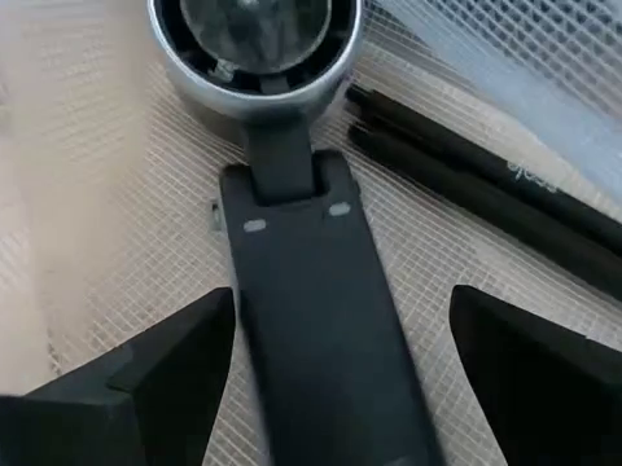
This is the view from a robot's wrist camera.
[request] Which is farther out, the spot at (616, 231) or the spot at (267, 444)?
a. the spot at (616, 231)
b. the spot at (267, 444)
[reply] a. the spot at (616, 231)
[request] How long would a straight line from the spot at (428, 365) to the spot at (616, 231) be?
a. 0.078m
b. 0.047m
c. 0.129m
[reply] a. 0.078m
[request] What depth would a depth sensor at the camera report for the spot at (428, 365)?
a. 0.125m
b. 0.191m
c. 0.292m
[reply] a. 0.125m
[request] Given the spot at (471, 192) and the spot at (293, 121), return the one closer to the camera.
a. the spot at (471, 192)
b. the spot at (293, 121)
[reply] b. the spot at (293, 121)
